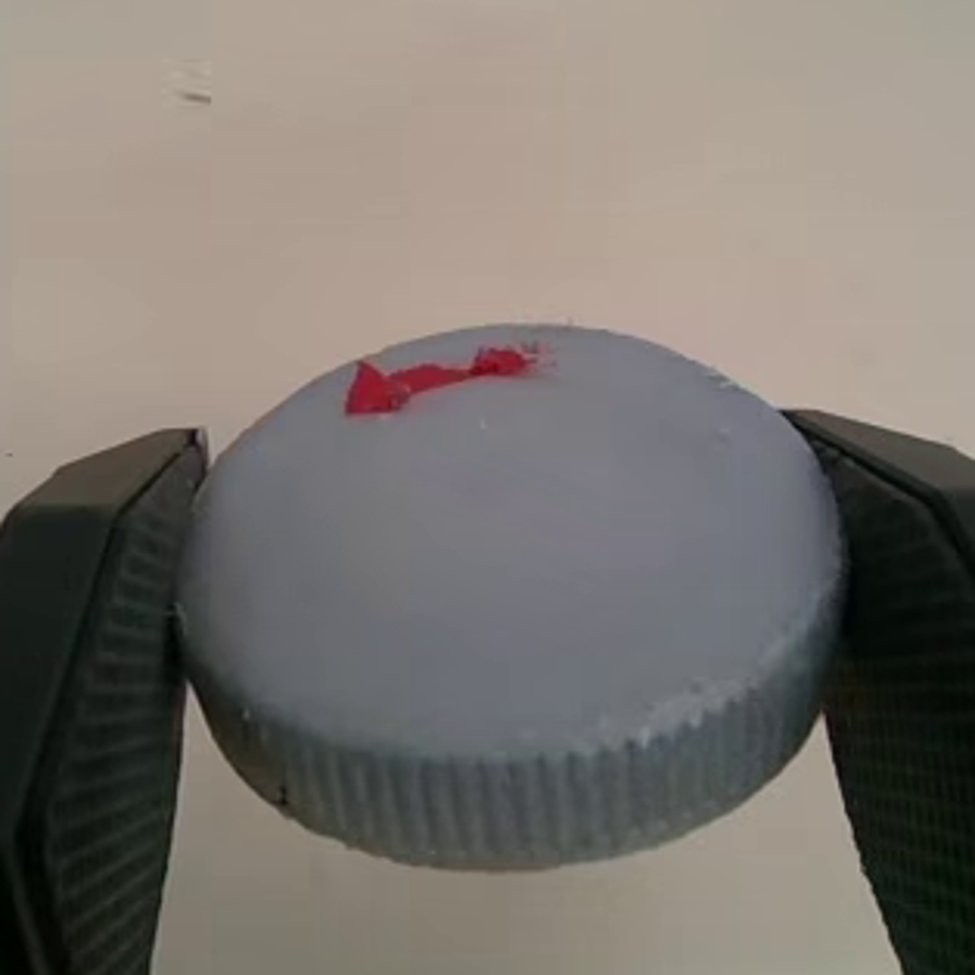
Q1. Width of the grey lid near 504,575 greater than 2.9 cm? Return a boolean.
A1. True

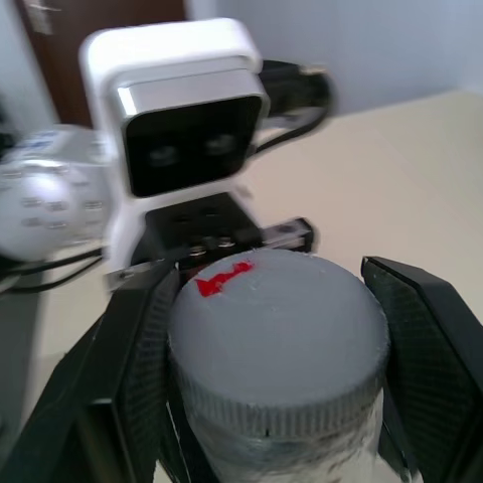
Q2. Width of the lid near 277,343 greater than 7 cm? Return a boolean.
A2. False

